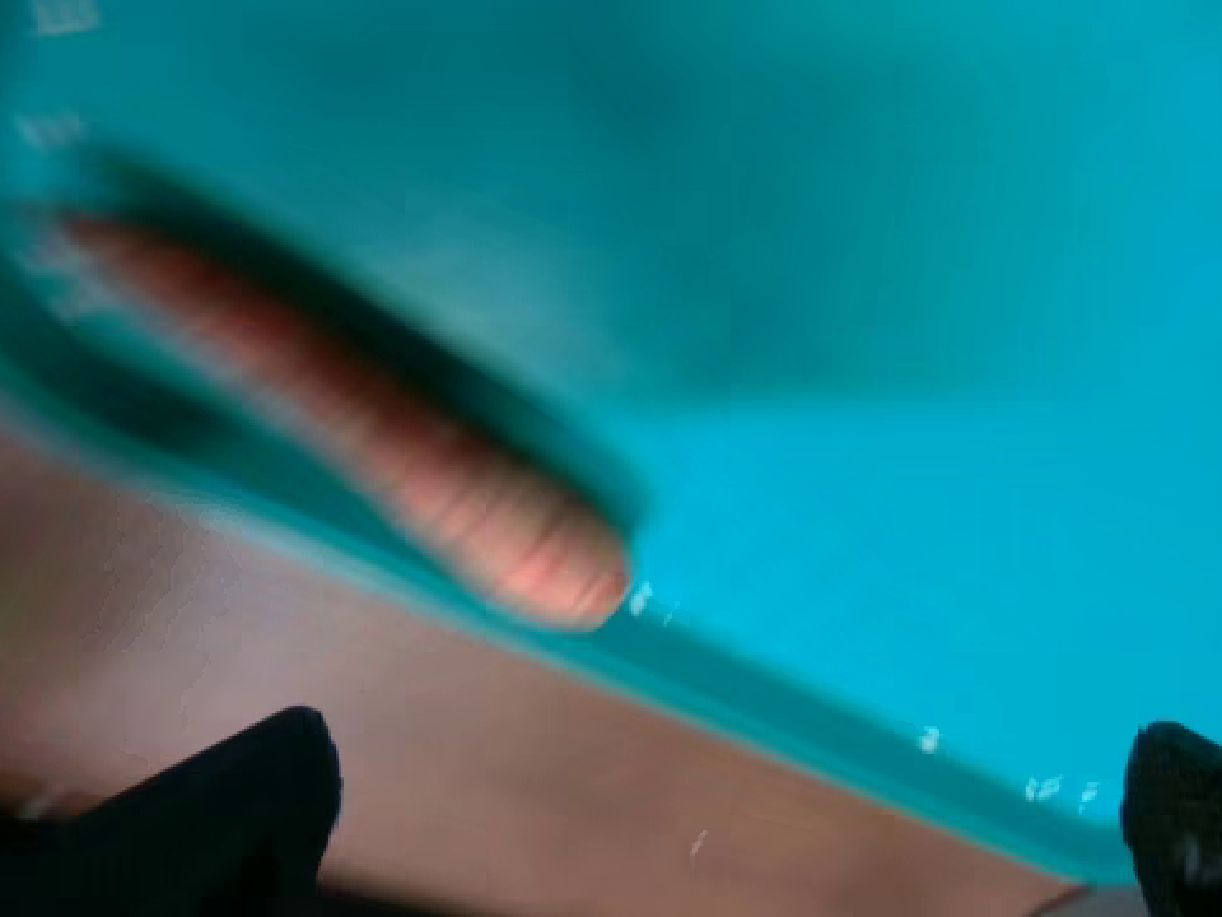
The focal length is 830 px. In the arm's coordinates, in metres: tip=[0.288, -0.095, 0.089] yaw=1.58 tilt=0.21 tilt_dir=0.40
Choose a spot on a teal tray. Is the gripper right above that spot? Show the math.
Teal tray: pixel (1017, 296)
Going straight down, the gripper lands at: (692, 347)
Error right in the image ~ 0.066 m
Error up in the image ~ 0.009 m
Image right, in the arm's axes = (cos(yaw), sin(yaw)) = (cos(1.58), sin(1.58)) = (-0.009, 1.000)
Image up, in the arm's axes = (-sin(yaw), cos(yaw)) = (-1.000, -0.009)
Move = error right * image right + error up * image up = 0.066 * (-0.009, 1.000) + 0.009 * (-1.000, -0.009) = (-0.010, 0.066) m
Goal = tip + move = (0.288, -0.095) + (-0.010, 0.066) = (0.278, -0.029) m
Length of the move = sqrt((-0.010)**2 + 0.066**2) = 0.067 m
Lined up (within 0.02 m)? 0.067 >= 0.02, so no
